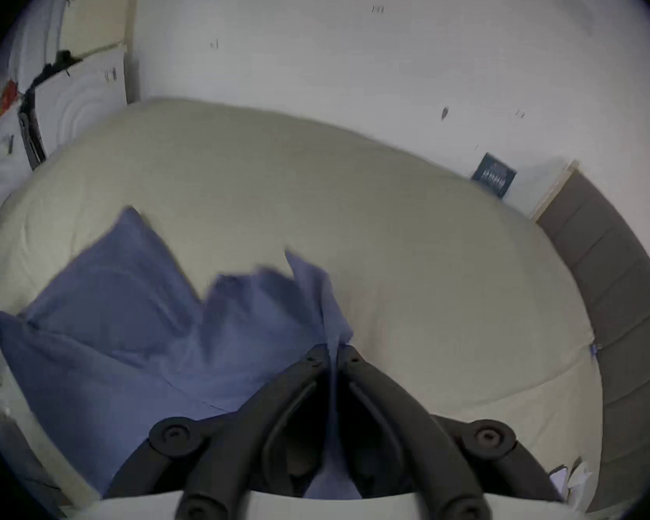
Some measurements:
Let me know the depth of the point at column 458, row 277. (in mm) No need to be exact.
337
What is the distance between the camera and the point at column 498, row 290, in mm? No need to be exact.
336
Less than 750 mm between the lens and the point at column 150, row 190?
yes
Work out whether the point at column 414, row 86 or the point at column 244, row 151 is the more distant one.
point at column 414, row 86
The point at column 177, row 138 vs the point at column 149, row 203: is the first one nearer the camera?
no
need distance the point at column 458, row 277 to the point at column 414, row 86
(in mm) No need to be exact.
659
